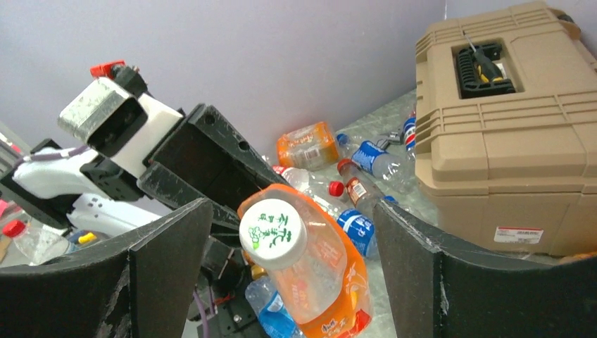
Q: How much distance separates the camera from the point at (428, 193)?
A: approximately 15.4 inches
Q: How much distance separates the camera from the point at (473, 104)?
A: approximately 16.2 inches
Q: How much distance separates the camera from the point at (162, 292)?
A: approximately 3.9 inches
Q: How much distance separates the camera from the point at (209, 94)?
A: approximately 26.7 inches
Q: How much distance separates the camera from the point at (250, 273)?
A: approximately 22.9 inches
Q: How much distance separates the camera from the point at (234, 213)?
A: approximately 9.3 inches
